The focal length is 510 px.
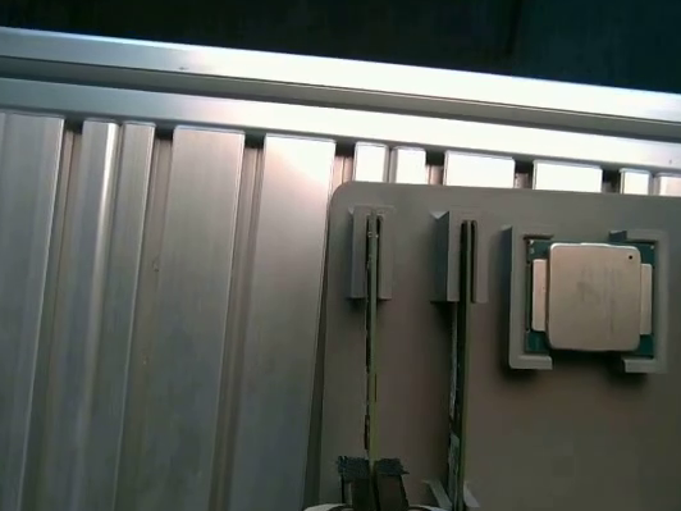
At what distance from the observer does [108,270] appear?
0.715 ft

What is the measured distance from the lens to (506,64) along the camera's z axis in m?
1.115

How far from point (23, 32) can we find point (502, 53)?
3.535 feet

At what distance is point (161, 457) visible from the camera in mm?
210

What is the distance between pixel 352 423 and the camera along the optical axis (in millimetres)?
205

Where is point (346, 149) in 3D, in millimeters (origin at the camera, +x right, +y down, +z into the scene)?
(3, -47, 227)

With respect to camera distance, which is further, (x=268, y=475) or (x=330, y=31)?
(x=330, y=31)

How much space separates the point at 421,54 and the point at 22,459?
3.563 feet

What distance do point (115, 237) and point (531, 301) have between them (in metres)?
0.177

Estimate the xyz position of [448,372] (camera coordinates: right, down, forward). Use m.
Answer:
(0.045, 0.048, 0.206)

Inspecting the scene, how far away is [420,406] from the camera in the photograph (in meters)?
0.205

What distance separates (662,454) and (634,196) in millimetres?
110

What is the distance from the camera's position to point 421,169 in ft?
0.733

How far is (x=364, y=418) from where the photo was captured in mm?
205

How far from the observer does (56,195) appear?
0.722 ft

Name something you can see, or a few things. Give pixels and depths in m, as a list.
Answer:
- silver processor (593,297): 0.196 m

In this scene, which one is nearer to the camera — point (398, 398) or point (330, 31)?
point (398, 398)

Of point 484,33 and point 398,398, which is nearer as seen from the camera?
point 398,398
